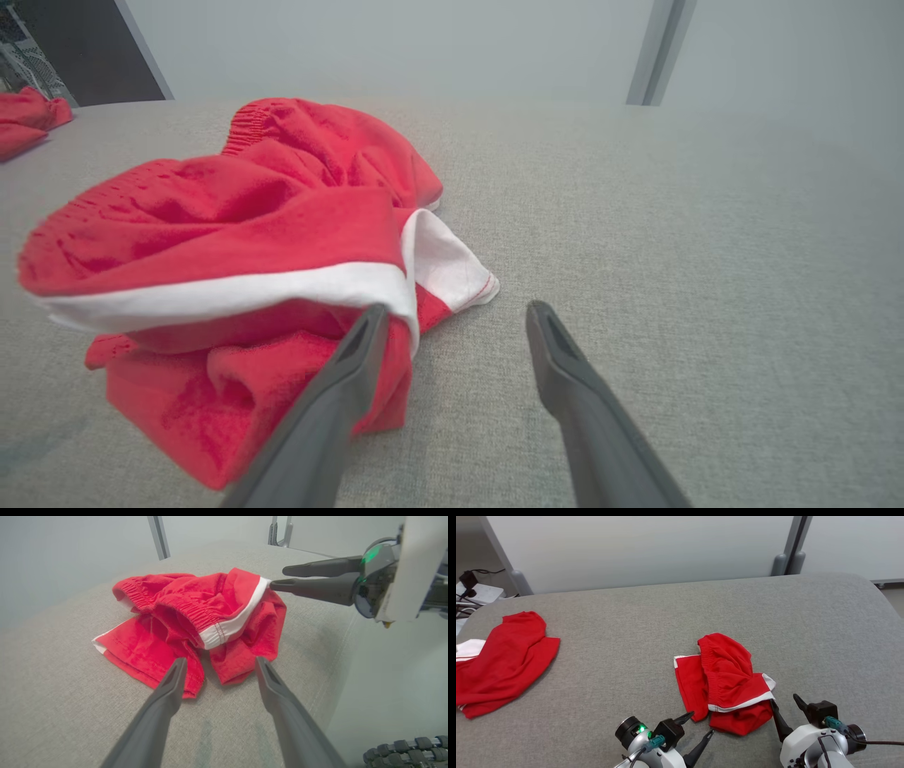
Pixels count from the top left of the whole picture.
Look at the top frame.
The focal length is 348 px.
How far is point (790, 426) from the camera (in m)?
0.130
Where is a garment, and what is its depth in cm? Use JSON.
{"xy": [246, 233], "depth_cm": 10.7}
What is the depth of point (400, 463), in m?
0.128
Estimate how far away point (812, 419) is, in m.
0.132
